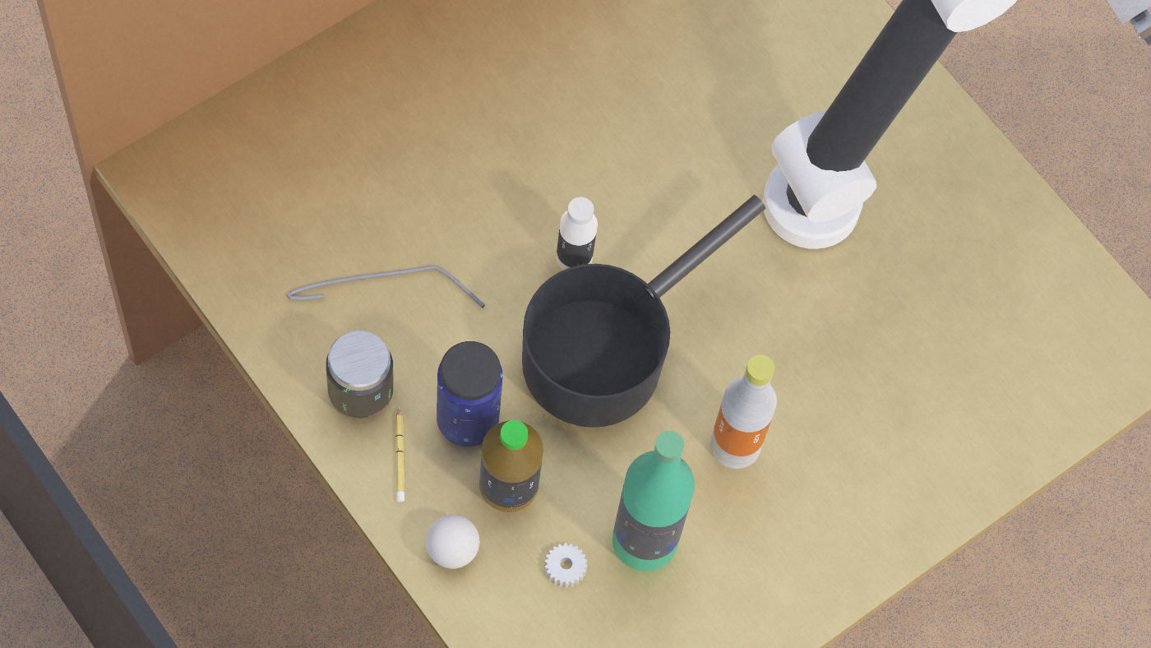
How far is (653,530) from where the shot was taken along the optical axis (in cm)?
271.0

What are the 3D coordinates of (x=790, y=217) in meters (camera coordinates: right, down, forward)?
(0.260, -0.129, 2.995)

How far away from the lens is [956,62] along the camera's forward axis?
12.612 ft

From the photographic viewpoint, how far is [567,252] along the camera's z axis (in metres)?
2.939

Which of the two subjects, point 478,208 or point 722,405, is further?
point 478,208

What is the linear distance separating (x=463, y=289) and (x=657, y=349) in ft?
0.799

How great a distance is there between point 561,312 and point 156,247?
1.609 ft

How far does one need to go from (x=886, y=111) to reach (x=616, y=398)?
1.464 feet

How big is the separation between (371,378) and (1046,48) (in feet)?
4.959

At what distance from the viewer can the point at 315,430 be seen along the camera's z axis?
288.2 centimetres

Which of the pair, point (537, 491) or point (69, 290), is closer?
point (537, 491)

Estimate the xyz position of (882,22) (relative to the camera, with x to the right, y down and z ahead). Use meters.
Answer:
(0.391, -0.384, 3.157)

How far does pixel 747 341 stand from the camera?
2.963 meters

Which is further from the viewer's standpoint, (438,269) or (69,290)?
(69,290)

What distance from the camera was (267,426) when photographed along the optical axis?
138.85 inches

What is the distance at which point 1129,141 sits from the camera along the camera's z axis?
380.4 centimetres

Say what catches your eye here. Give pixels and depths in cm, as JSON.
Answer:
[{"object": "pot", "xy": [607, 333], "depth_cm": 295.1}, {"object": "bottle", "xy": [654, 505], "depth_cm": 265.7}]

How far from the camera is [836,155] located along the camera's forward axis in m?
2.872
